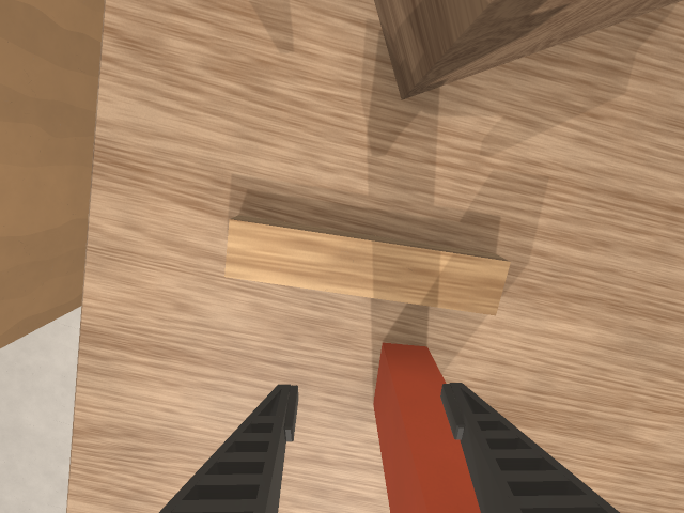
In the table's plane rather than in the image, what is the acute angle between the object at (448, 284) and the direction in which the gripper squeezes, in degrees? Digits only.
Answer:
9
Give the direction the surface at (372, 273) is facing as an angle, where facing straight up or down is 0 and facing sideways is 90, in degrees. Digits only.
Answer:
0
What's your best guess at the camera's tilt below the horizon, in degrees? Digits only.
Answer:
76
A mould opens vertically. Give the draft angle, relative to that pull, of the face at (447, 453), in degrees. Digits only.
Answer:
0
